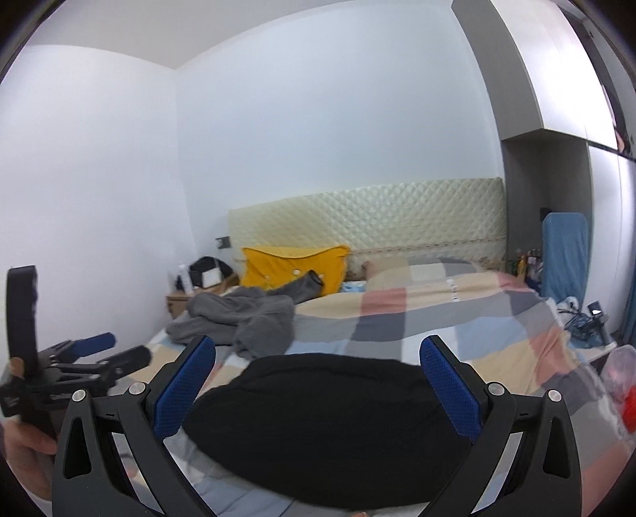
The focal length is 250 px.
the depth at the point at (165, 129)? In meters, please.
1.463

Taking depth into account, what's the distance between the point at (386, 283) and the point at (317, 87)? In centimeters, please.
125.5

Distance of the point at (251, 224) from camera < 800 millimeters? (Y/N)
N

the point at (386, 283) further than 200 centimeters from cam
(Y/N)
N

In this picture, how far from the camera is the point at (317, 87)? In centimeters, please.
124.6

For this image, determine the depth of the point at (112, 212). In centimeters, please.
110.3

